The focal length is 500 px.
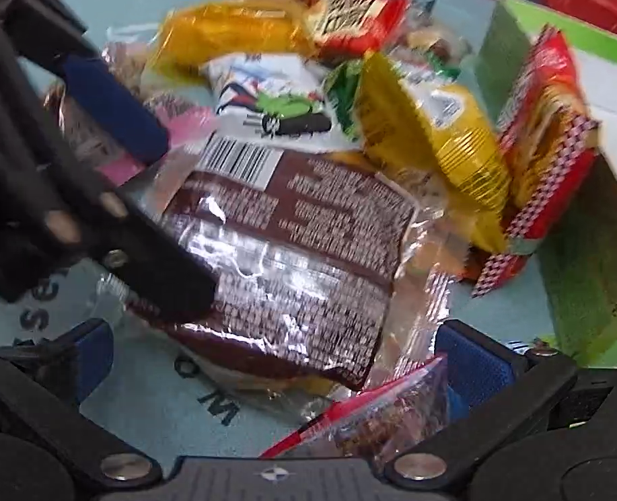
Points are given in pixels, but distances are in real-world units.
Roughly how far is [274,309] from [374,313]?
3.2 centimetres

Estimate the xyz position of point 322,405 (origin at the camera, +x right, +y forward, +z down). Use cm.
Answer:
(0.5, 15.6, 5.0)

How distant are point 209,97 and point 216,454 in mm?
205

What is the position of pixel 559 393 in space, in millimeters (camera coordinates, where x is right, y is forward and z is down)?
(47, 83, 28)

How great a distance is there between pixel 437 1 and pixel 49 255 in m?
0.52

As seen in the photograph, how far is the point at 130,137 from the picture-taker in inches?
7.67

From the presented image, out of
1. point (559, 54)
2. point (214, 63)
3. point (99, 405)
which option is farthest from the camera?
point (214, 63)

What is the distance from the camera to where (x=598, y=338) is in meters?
0.17

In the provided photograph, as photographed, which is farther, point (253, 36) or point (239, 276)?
point (253, 36)

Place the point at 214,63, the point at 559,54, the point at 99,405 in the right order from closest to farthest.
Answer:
the point at 99,405 → the point at 559,54 → the point at 214,63

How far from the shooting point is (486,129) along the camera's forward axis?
190 millimetres

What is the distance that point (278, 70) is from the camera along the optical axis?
9.68 inches

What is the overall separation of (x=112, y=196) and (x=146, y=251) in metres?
0.02

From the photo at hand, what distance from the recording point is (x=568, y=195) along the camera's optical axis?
173mm

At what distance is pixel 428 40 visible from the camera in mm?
320

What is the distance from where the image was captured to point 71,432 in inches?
2.46

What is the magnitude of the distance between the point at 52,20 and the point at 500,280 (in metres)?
0.21

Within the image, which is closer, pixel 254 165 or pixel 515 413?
pixel 515 413

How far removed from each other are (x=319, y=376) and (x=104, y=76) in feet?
0.45

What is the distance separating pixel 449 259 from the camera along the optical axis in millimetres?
189

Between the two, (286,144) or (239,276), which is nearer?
(239,276)

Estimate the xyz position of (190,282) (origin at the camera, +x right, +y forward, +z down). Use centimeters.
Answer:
(-3.0, 12.6, 0.8)

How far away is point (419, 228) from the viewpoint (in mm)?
182
